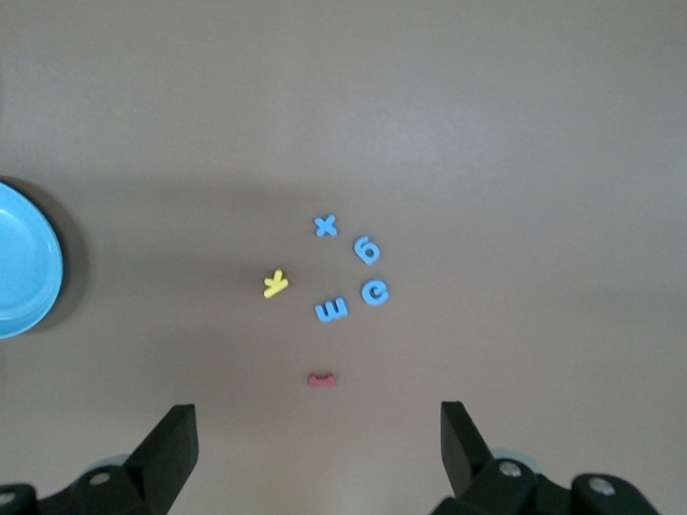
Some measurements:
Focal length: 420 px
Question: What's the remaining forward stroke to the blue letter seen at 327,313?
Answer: 360 mm

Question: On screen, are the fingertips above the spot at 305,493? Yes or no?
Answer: yes

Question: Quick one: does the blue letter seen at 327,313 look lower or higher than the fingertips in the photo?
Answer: higher

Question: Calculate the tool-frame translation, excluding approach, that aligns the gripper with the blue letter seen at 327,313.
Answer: 8 mm left / 51 mm down

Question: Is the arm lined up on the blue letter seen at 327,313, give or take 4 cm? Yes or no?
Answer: no

